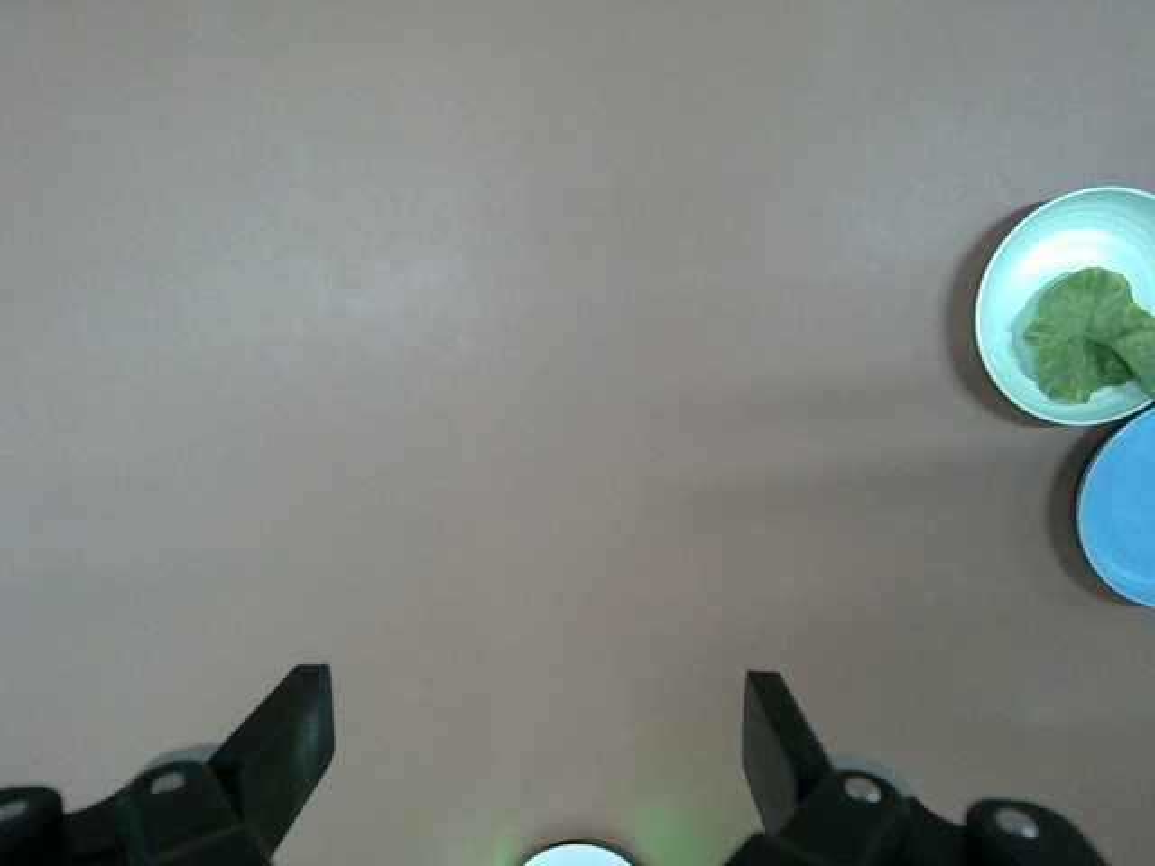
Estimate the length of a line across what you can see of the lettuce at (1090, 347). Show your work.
Physical size ≈ 10.5 cm
Endpoints: (1080, 270), (1097, 392)
Apparent size = √((1097 − 1080)² + (392 − 270)²) = 123 px
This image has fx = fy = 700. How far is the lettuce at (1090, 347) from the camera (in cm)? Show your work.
Distance = focal length × physical size / apparent size = 700 × 10.5 / 123 = 59.8 cm
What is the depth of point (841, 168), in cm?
58.9
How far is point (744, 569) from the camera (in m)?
0.644
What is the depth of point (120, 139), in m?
0.594
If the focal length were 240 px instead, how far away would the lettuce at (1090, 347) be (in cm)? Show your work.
Distance = focal length × physical size / apparent size = 240 × 10.5 / 123 = 20.5 cm
